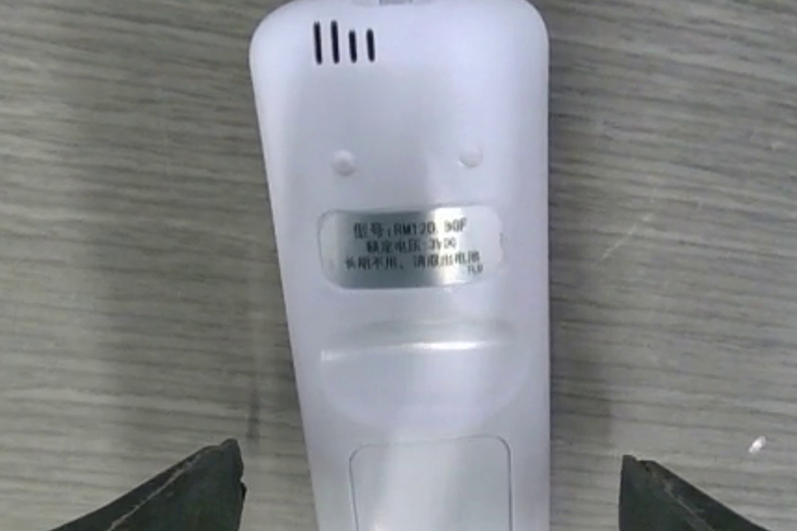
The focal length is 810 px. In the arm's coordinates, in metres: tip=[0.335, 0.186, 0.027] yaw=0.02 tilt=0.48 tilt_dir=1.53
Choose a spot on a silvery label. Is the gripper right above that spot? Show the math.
Silvery label: pixel (413, 249)
Where the gripper would land: (426, 474)
Gap right in the image ≈ -0.001 m
Gap up in the image ≈ 0.045 m
Image right, in the arm's axes = (cos(yaw), sin(yaw)) = (cos(0.02), sin(0.02)) = (1.000, 0.020)
Image up, in the arm's axes = (-sin(yaw), cos(yaw)) = (-0.020, 1.000)
Move = gap right * image right + gap up * image up = -0.001 * (1.000, 0.020) + 0.045 * (-0.020, 1.000) = (-0.002, 0.045) m
New position = tip + move = (0.335, 0.186) + (-0.002, 0.045) = (0.333, 0.231) m
Length of the move = sqrt((-0.002)^2 + 0.045^2) = 0.045 m
Lined up (within 0.02 m)? 0.045 >= 0.02, so no
